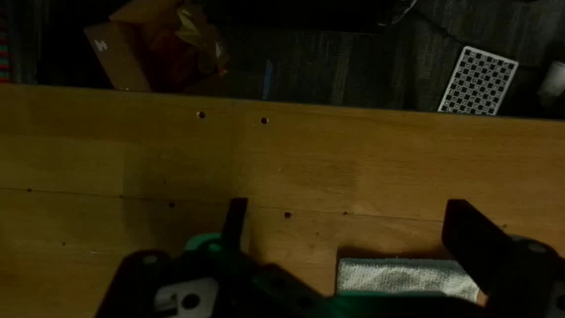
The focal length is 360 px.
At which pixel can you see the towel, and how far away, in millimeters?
[402, 275], 499 millimeters

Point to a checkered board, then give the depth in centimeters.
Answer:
(478, 81), 133.0 centimeters

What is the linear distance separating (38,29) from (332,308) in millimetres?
1650

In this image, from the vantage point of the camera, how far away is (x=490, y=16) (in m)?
1.286

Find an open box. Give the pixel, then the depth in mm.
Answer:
(121,59), 1222 mm

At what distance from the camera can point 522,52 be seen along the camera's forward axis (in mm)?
1303

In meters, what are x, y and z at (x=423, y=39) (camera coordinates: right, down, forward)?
(0.503, -0.430, 1.315)

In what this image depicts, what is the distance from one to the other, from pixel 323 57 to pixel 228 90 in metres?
0.376

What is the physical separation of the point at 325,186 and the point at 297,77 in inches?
37.24

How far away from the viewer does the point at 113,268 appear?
1.709 feet

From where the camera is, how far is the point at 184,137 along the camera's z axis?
1.559 ft

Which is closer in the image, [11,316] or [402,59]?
[11,316]

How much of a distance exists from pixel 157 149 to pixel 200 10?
36.64 inches

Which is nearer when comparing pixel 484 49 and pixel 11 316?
pixel 11 316

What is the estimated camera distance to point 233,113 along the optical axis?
1.530 feet

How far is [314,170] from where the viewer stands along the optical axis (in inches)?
18.85

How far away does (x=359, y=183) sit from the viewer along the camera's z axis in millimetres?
481

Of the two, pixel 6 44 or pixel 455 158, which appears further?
pixel 6 44

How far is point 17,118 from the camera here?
47.8 cm

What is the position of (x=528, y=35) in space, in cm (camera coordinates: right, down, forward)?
(86.2, -43.4, 129.0)
